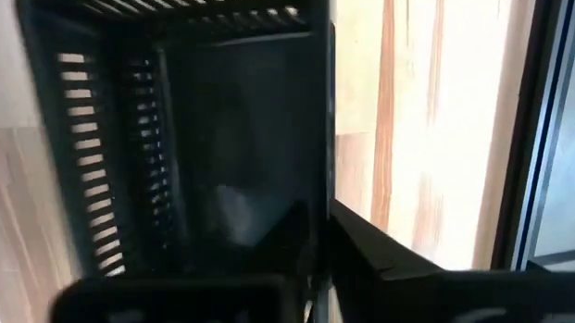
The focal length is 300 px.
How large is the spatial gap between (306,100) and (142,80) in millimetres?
102

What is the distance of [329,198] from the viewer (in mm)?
102

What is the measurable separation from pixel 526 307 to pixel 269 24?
0.526ft

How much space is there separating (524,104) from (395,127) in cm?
13.0

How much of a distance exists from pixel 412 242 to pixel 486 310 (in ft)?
0.852

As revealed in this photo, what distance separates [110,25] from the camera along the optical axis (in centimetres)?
16.5

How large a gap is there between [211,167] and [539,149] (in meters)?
0.298

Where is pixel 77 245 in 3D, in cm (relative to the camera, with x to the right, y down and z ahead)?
(-11.1, 4.5, 15.9)

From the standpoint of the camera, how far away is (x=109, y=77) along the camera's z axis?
0.562 ft

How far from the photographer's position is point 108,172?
17.4 cm

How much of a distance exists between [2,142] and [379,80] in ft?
0.800

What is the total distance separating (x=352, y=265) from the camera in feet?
0.234

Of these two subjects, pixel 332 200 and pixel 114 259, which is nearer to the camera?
pixel 332 200

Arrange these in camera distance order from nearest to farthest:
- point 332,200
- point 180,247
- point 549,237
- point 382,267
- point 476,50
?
point 382,267, point 332,200, point 180,247, point 476,50, point 549,237

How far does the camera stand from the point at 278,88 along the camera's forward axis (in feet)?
0.569

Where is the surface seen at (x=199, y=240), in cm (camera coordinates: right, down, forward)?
(-6.2, 5.5, 21.0)

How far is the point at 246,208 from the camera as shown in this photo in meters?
0.197

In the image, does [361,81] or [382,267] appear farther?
[361,81]

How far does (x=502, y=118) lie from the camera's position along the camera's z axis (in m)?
0.261

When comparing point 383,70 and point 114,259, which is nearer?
point 114,259

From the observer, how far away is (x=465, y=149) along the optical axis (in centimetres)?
26.1

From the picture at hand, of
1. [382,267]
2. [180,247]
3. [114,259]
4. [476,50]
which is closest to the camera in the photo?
[382,267]

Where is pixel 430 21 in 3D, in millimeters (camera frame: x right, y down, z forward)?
(108, -106, 223)
